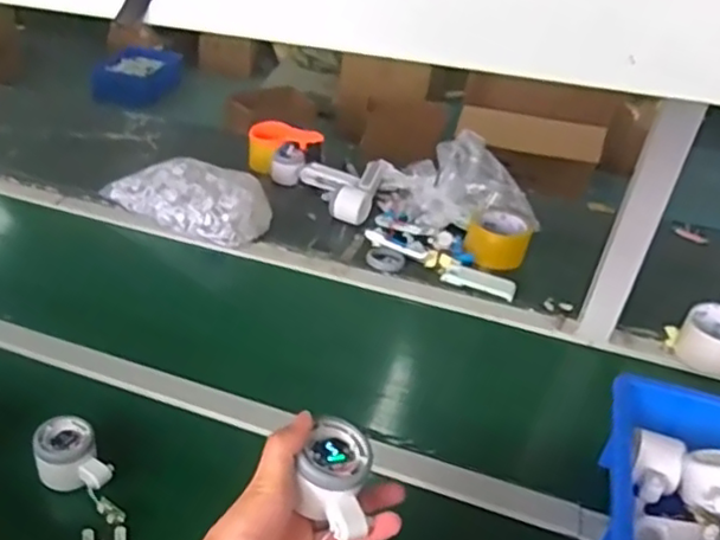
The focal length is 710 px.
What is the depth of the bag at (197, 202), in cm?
118.3
